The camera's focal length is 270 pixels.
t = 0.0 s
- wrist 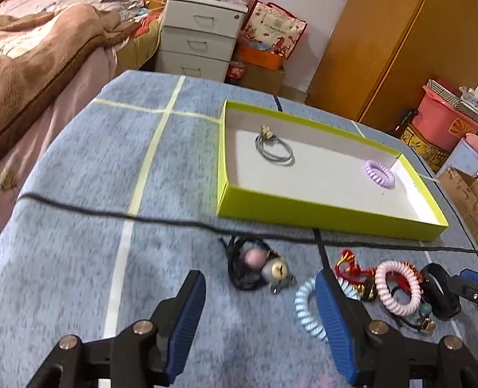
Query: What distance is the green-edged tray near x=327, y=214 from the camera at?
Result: 8.4 inches
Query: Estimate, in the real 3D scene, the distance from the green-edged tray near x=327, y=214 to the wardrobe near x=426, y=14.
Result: 44.6 inches
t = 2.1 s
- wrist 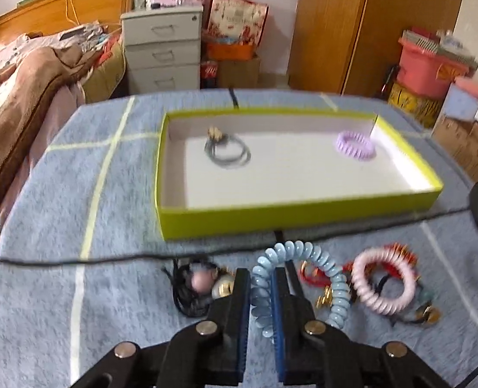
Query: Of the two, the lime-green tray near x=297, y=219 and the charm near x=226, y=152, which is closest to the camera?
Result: the lime-green tray
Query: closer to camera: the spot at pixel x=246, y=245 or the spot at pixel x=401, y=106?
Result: the spot at pixel x=246, y=245
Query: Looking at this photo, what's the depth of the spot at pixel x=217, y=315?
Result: 3.4 inches
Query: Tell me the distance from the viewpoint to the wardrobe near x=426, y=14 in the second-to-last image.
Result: 27.2 inches
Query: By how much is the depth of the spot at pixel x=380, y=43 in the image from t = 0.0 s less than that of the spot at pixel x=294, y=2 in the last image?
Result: 18.0 inches
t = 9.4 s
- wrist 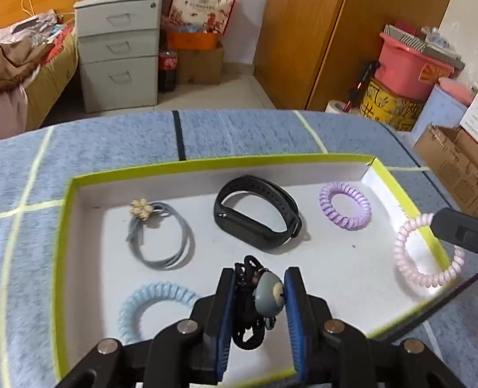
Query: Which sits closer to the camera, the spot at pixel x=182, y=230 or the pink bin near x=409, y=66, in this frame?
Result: the spot at pixel x=182, y=230
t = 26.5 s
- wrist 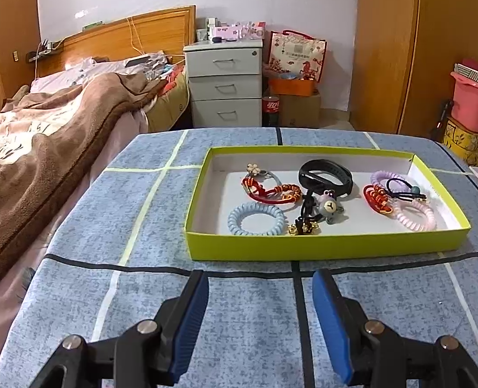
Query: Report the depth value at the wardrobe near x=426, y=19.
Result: 26.3 inches
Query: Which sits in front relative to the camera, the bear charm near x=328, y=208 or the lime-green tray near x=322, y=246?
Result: the lime-green tray
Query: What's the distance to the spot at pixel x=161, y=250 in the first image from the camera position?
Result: 6.9 inches
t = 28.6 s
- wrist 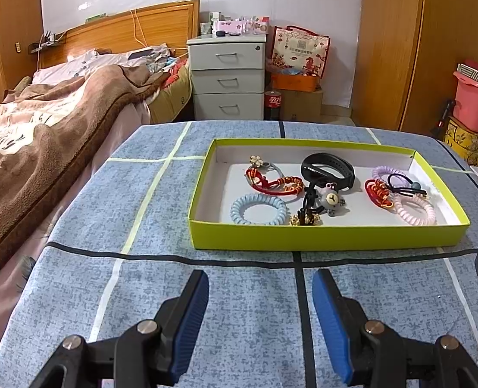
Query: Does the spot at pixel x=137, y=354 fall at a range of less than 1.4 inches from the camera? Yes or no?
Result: no
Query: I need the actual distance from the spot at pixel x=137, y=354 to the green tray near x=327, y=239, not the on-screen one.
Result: 7.1 inches
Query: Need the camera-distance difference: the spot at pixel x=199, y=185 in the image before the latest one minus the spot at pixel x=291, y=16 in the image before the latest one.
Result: -45.2 inches
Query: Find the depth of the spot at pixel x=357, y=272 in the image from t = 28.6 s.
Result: 7.8 inches
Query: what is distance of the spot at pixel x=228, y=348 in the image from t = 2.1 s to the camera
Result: 2.7 inches
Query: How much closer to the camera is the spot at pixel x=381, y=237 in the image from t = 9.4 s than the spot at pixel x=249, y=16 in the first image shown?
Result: 43.7 inches
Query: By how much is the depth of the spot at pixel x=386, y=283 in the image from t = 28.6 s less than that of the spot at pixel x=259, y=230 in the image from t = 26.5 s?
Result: 2.4 inches
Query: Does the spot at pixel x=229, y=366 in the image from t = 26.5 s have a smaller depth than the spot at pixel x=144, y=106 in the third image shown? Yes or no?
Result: yes
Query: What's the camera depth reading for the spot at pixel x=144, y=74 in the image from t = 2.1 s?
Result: 47.3 inches
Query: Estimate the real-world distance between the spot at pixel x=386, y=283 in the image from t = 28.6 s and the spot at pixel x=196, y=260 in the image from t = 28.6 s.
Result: 6.4 inches
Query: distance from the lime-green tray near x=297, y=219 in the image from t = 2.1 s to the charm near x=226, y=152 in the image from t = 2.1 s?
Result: 4.5 inches
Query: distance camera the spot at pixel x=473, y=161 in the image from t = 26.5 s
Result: 30.8 inches
